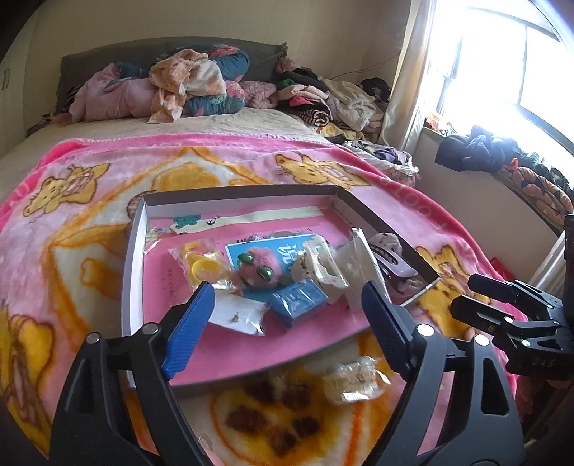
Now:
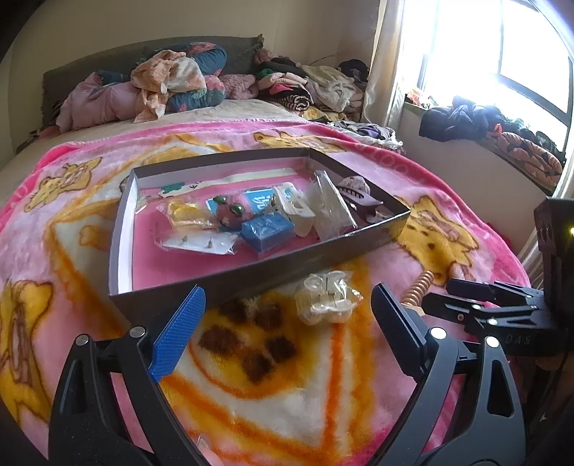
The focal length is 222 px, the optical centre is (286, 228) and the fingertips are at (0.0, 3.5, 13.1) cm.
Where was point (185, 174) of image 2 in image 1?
[202, 206]
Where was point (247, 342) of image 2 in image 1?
[274, 422]
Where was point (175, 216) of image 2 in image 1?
[192, 272]
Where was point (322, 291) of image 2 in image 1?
[353, 379]
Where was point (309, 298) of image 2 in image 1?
[339, 384]
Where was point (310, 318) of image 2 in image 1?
[337, 401]
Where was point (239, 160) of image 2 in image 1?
[263, 195]
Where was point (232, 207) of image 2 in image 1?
[260, 270]
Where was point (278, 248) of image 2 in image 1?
[307, 321]
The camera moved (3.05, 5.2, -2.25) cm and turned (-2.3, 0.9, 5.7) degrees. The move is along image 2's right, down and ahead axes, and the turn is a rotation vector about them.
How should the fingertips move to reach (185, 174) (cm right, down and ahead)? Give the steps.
In image 1: (202, 206)
Lens distortion: too large to triangulate
Estimated depth ≈ 29.9 cm
Right of the camera ≈ -15.0 cm
Down from the camera ≈ -8.0 cm
Offset = (right, down, depth) - fingertips = (-15.0, -8.0, 29.9) - (0.0, 3.5, 13.1) = (-15.0, -11.5, 16.8) cm
Between the fingers? no
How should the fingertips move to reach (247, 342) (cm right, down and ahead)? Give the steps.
In image 1: (274, 422)
Lens distortion: too large to triangulate
Estimated depth ≈ 13.8 cm
Right of the camera ≈ -2.7 cm
Down from the camera ≈ 8.0 cm
Offset = (right, down, depth) - fingertips = (-2.7, 8.0, 13.8) - (0.0, 3.5, 13.1) = (-2.7, 4.5, 0.7) cm
Between the fingers? no
